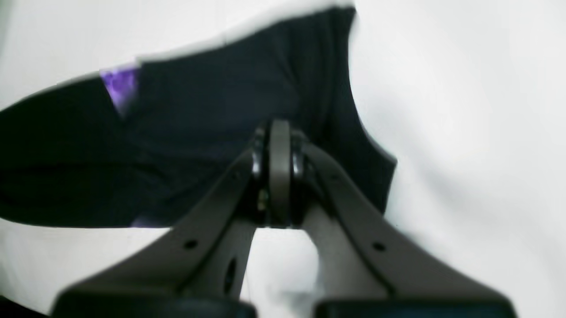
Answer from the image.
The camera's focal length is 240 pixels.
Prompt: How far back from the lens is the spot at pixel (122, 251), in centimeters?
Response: 29.4 cm

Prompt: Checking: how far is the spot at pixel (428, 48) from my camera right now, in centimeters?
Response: 23.4 cm

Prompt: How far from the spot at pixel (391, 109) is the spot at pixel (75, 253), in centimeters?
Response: 42.9 cm

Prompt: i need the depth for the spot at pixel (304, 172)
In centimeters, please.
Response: 9.3 cm

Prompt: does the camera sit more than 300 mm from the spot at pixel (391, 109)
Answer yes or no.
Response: no

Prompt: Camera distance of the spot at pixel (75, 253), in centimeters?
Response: 31.8 cm

